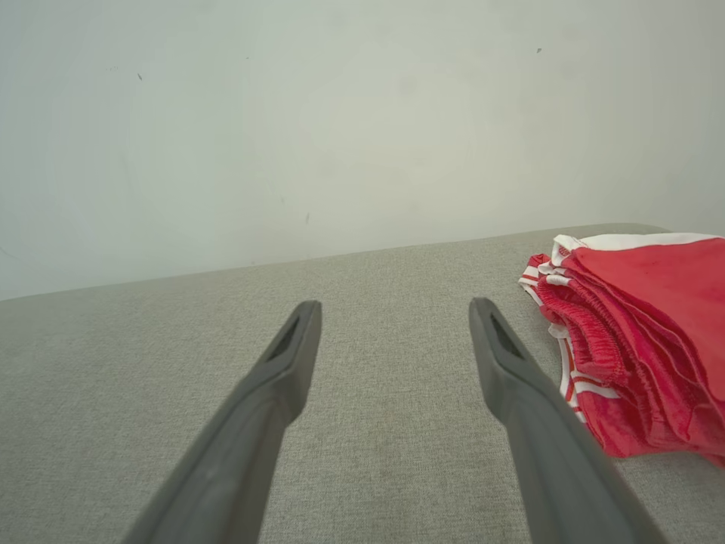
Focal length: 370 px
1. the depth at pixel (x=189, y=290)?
About 17.4 inches from the camera.
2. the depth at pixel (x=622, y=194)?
About 22.4 inches from the camera.
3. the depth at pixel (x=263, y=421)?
About 2.8 inches from the camera.
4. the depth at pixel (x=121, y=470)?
About 9.2 inches from the camera.
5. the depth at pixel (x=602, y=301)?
About 7.6 inches from the camera.
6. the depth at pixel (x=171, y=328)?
About 14.5 inches from the camera.
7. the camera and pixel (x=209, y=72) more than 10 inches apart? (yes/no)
yes
